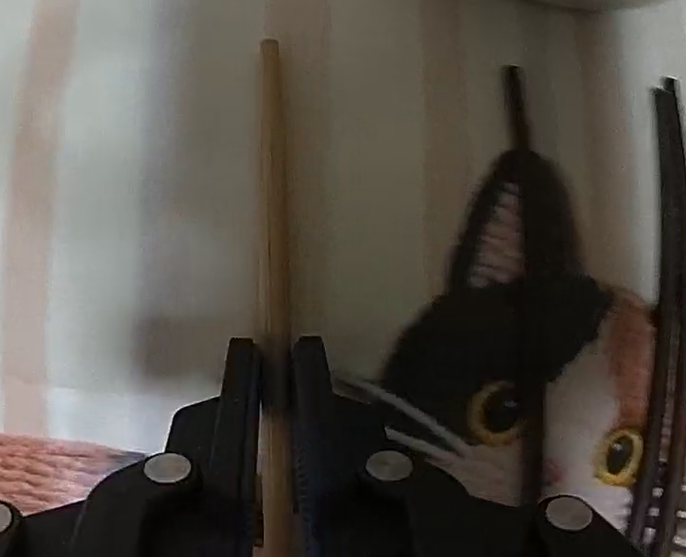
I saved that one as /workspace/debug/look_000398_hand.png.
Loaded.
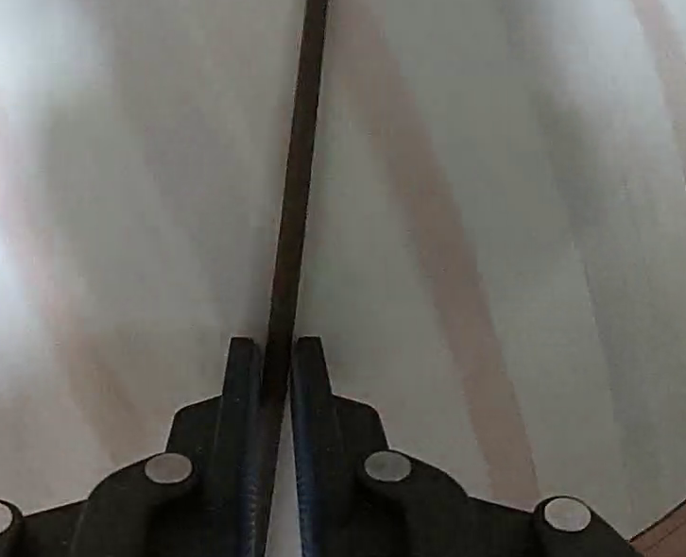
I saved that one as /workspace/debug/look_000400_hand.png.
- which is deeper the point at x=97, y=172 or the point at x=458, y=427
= point at x=458, y=427
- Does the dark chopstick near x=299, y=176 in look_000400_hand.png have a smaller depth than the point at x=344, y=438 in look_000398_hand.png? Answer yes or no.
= No
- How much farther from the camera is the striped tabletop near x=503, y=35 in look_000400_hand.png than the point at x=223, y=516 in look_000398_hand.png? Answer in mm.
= 56
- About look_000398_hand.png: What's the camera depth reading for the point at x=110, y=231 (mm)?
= 140
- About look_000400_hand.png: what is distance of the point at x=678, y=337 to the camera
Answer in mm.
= 153
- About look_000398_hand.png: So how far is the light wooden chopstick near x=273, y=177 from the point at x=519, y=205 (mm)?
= 65
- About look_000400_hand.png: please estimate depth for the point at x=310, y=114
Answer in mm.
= 127
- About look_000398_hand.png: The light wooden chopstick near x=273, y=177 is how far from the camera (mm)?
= 141
